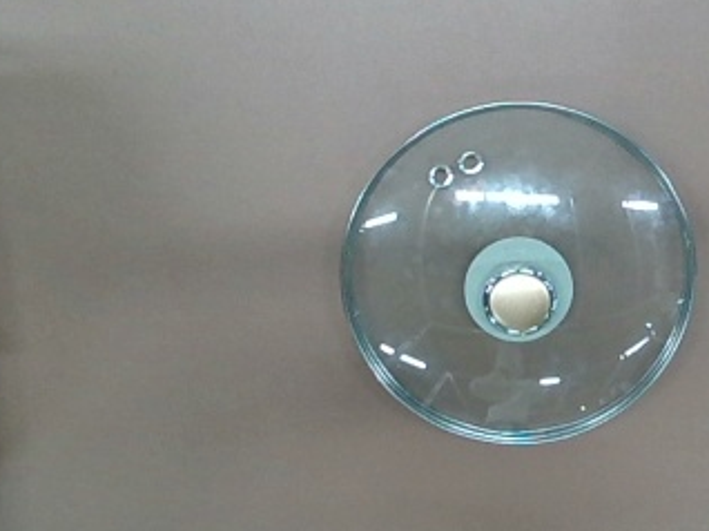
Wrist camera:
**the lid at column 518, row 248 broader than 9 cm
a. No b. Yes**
b

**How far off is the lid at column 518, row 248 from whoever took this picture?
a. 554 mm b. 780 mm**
a

